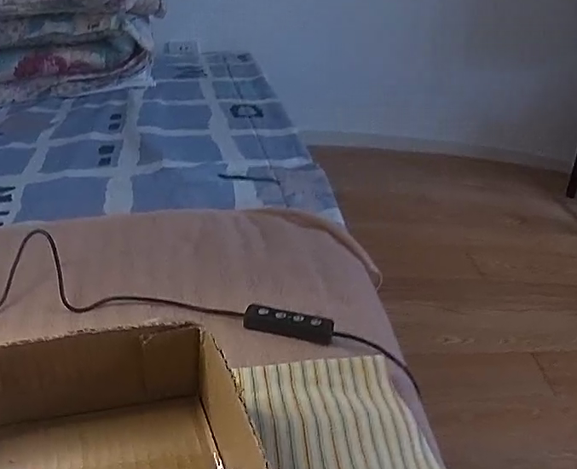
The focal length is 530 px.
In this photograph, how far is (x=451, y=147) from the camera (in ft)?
5.85

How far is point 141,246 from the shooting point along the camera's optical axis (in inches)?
19.23

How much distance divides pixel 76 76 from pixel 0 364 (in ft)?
2.89

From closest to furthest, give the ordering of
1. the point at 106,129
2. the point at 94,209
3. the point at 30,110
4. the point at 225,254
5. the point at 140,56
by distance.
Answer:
the point at 225,254
the point at 94,209
the point at 106,129
the point at 30,110
the point at 140,56

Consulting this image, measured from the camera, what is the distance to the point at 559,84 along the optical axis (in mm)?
1690

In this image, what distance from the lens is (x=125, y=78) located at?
1047 mm

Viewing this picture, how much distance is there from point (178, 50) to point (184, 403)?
1341 millimetres

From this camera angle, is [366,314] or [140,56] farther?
[140,56]

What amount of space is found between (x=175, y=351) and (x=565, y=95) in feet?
6.23

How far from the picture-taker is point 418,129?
5.696 feet

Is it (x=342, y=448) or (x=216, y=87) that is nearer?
(x=342, y=448)

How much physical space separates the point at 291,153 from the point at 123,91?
1.508 ft

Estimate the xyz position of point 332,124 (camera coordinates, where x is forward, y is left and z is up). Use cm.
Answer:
(169.2, -15.2, 35.8)

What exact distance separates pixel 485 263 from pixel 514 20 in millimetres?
939

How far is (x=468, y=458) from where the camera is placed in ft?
2.26

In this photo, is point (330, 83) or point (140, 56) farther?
point (330, 83)

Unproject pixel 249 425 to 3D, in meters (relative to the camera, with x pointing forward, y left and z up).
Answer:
(0.240, 0.017, -0.091)

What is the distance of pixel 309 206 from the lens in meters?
0.61

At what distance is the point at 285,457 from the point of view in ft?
0.97

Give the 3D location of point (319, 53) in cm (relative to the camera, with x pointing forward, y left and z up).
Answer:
(157.0, -11.5, 56.3)

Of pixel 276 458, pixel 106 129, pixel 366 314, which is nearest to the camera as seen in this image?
pixel 276 458

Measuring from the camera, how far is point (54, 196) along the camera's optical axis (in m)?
0.61

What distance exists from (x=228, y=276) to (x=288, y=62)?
125.2 cm
